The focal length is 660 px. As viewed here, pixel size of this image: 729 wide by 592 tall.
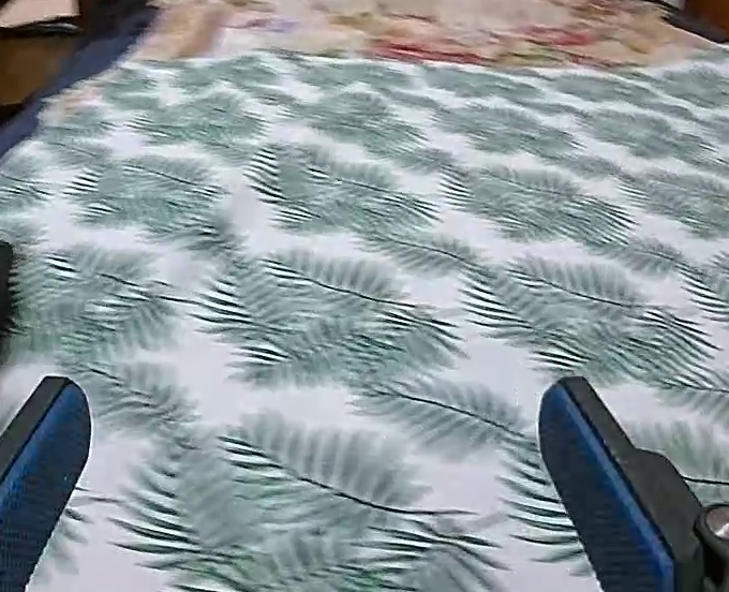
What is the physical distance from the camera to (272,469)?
0.325 metres

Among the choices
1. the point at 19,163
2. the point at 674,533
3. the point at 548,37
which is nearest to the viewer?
the point at 674,533

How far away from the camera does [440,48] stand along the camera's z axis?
1.089 meters

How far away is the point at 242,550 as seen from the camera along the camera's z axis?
282 mm

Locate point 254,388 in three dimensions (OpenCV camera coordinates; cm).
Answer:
(-6.2, 5.4, 37.7)

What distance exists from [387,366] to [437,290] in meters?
0.094

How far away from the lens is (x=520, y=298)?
47.0 cm

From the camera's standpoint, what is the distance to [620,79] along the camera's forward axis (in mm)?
940

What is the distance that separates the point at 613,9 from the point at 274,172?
1.175 metres

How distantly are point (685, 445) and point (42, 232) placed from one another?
0.506 meters

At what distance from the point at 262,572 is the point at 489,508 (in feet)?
0.372

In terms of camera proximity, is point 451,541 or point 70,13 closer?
point 451,541

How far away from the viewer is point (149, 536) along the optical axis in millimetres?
281

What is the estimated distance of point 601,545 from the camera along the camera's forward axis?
0.099 metres

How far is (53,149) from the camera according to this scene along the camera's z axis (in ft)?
2.171

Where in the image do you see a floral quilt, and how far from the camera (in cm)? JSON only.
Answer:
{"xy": [437, 17], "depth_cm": 131.7}

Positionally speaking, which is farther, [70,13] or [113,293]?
[70,13]

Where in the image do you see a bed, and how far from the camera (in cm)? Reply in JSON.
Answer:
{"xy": [384, 248], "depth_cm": 52.1}

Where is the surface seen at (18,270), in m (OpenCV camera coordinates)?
(-0.263, -0.014, 0.462)
